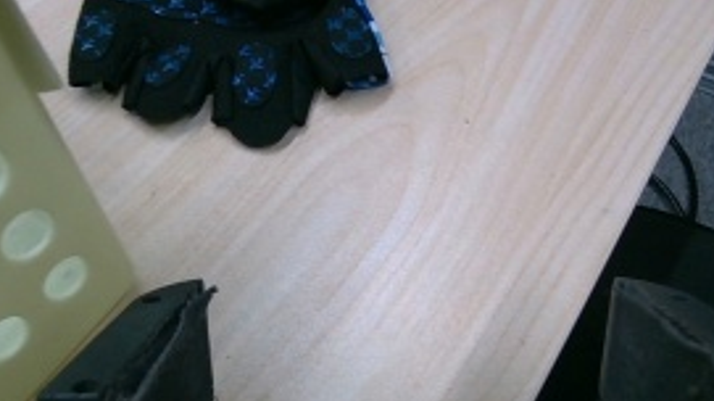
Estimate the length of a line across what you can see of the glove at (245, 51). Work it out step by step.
Physical size ≈ 8.7 cm
Endpoints: (72, 51), (383, 51)
Size in pixels = 383 - 72 = 311 px
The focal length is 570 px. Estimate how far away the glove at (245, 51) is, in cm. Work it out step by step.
Distance = focal length * physical size / size in pixels = 570 * 8.7 / 311 = 15.9 cm
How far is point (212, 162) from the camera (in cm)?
15.2
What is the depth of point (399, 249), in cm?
13.9
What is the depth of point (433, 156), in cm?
15.4
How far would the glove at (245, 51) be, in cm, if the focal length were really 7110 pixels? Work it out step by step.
Distance = focal length * physical size / size in pixels = 7110 * 8.7 / 311 = 198.9 cm
